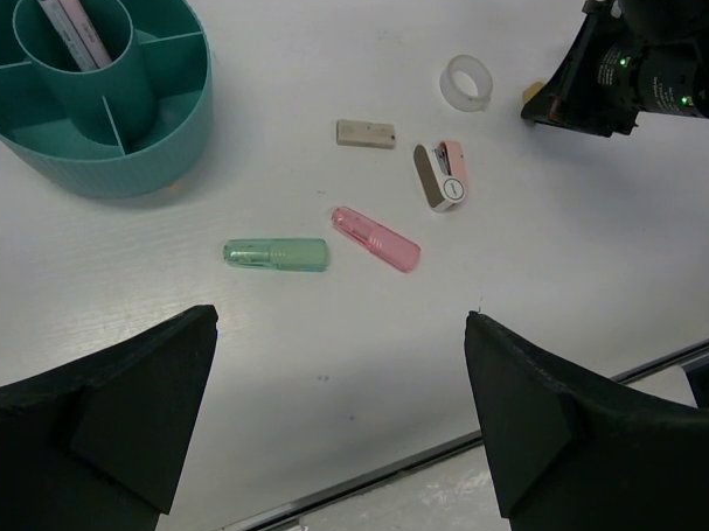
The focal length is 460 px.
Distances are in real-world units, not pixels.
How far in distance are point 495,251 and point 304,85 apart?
0.24m

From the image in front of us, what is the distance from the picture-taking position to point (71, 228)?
1.154 feet

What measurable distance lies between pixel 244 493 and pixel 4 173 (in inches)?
12.02

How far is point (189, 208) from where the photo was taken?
0.38 meters

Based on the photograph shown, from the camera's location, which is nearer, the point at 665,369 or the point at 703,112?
the point at 703,112

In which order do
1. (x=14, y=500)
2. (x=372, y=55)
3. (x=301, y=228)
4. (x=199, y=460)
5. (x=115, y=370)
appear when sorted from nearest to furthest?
(x=14, y=500), (x=115, y=370), (x=199, y=460), (x=301, y=228), (x=372, y=55)

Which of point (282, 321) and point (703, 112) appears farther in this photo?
point (282, 321)

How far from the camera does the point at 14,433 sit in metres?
0.06

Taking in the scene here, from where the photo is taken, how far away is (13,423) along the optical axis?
2.49 inches

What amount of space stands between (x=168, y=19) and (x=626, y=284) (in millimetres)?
485

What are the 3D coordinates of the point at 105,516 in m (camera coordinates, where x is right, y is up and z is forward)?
(-0.048, -0.048, 0.087)

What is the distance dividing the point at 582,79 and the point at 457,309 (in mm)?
221

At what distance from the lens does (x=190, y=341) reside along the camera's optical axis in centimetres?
12.9

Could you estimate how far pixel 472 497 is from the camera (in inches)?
15.19

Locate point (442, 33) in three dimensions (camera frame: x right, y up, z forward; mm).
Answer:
(91, 242, 475)

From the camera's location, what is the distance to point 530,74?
19.48 inches

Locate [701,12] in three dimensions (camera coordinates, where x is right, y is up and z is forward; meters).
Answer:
(0.202, 0.147, 0.264)

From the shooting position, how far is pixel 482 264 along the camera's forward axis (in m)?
0.43

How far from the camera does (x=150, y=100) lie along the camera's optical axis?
0.33 metres

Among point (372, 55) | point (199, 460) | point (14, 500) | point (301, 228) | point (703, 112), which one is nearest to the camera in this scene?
point (14, 500)

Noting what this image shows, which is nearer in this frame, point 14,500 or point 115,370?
point 14,500

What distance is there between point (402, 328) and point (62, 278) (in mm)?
273

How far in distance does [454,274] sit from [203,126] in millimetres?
249
